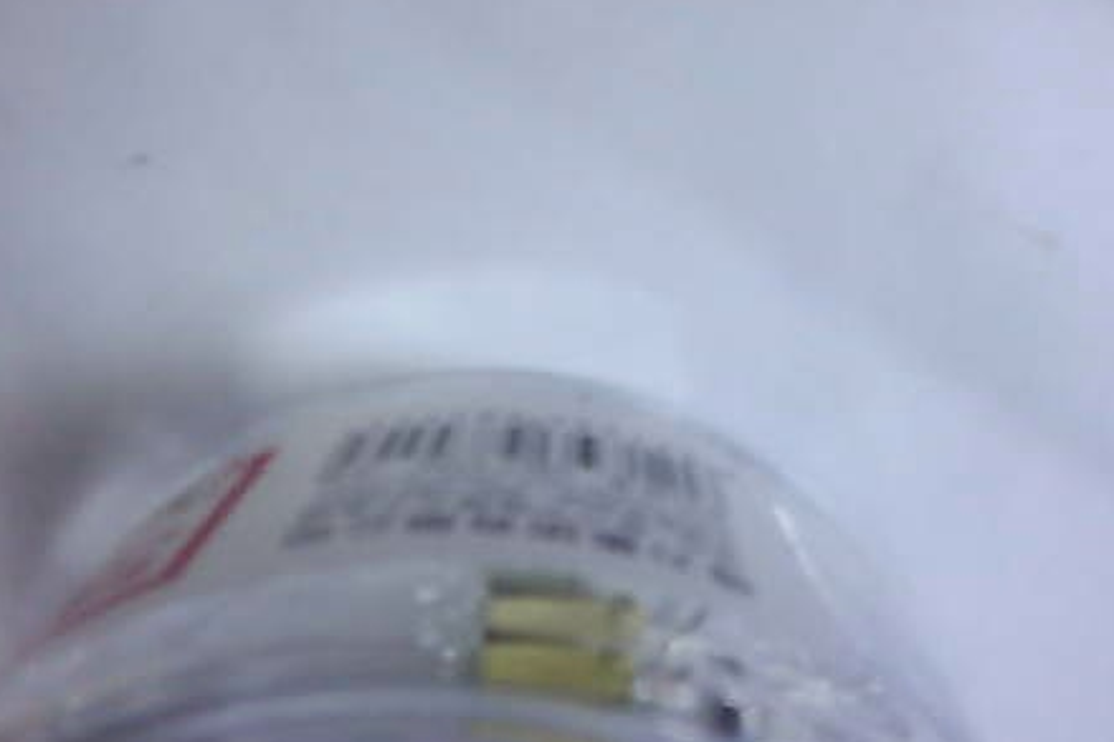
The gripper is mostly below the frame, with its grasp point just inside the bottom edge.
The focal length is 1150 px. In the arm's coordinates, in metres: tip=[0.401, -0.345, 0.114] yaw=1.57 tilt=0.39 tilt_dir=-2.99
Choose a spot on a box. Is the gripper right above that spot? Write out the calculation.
Box: pixel (500, 677)
Where the gripper would land: (502, 598)
Offset right in the picture ≈ 0.005 m
Offset up in the picture ≈ 0.013 m, ignoring height (the point only appears below the landing spot because of the viewpoint)
Picture right, in the arm's axes = (cos(yaw), sin(yaw)) = (cos(1.57), sin(1.57)) = (0.001, 1.000)
Picture up, in the arm's axes = (-sin(yaw), cos(yaw)) = (-1.000, 0.001)
Move = offset right · picture right + offset up · picture up = 0.005 · (0.001, 1.000) + 0.013 · (-1.000, 0.001) = (-0.013, 0.005) m
Target = tip + move = (0.401, -0.345) + (-0.013, 0.005) = (0.388, -0.340) m
Distance to move = √((-0.013)² + 0.005²) = 0.014 m
Lined up (within 0.02 m)? 0.014 < 0.02, so yes
